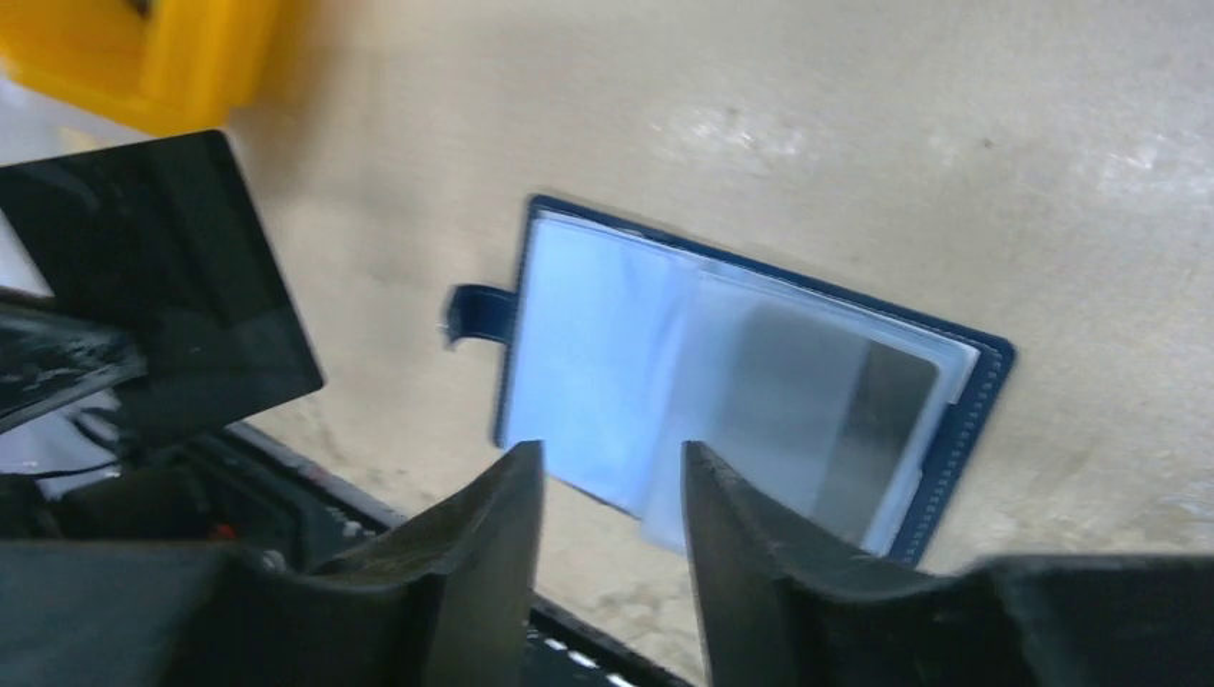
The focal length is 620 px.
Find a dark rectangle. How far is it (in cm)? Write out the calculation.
Position in the image: (156, 271)
Endpoints: (104, 149), (216, 428)
Span in pixels = sqrt((216 - 104)^2 + (428 - 149)^2) = 301 px
Actual span: about 8.2 cm
Distance = focal length * actual span / span in pixels = 620 * 8.2 / 301 = 16.9 cm
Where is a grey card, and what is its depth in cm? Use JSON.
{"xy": [825, 408], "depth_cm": 18.0}
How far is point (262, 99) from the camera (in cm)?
29.2
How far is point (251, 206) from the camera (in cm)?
17.8
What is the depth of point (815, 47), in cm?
16.9
